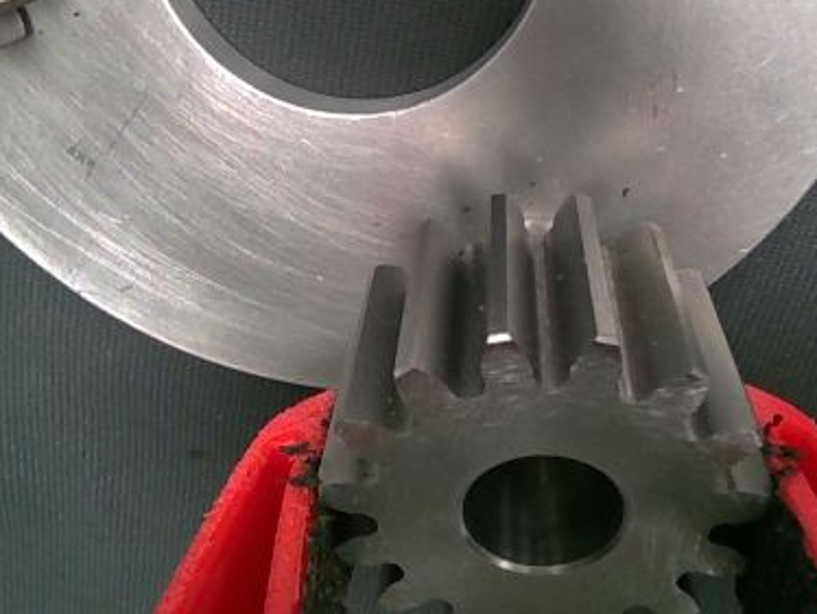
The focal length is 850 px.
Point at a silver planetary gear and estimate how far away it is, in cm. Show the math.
Location: (542, 442)
Opposite edges: (349, 367), (767, 486)
Apparent span = sqrt((767 - 349)^2 + (486 - 367)^2) = 435 px
Real span ≈ 4.0 cm
Distance = focal length * real span / apparent span = 850 * 4.0 / 435 = 7.8 cm
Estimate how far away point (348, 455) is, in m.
0.077
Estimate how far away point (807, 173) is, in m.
0.111
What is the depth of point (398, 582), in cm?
8.4
